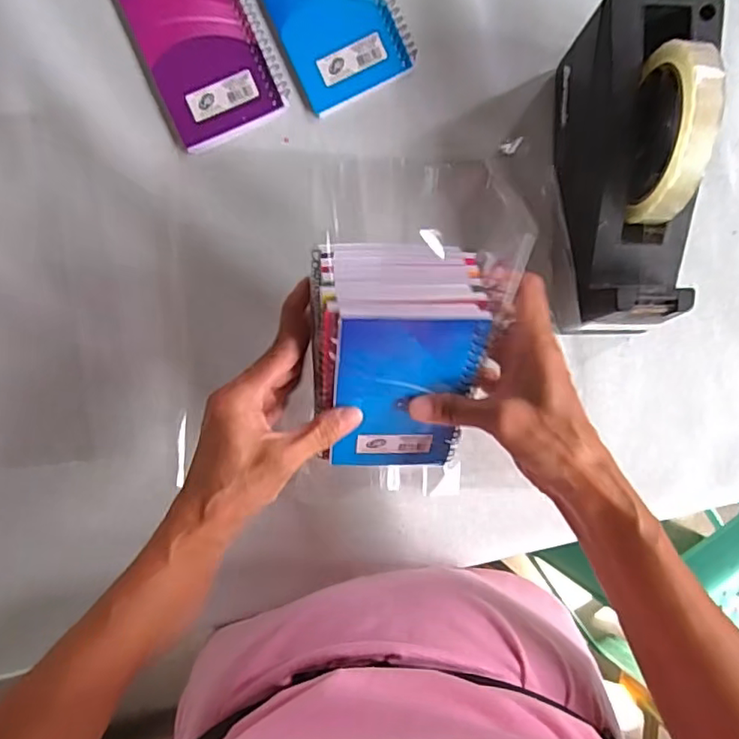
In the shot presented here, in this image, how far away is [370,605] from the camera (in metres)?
0.36

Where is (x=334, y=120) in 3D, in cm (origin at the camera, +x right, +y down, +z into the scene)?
(-2.5, -18.2, 47.7)

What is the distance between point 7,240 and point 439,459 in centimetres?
35.8

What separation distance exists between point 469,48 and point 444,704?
0.46 m

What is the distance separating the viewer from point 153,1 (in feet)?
1.55

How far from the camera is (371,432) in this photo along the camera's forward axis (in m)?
0.37

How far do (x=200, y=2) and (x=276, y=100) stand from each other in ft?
0.27

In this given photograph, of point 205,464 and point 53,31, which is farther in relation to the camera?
point 53,31

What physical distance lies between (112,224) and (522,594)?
1.422 feet

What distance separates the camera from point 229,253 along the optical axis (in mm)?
471

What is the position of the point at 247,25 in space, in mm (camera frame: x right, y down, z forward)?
(-88, -243, 472)

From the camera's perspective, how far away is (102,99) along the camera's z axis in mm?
470

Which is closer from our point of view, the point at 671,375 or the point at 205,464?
the point at 205,464

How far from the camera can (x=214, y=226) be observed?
472mm

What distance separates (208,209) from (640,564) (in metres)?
0.39

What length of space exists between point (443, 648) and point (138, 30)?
479 mm

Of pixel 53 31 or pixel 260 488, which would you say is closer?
pixel 260 488

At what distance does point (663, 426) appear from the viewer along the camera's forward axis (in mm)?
482

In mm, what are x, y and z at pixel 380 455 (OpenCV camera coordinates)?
(8, 60, 387)

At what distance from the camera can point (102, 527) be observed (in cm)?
45.4

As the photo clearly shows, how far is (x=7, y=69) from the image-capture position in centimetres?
46.6
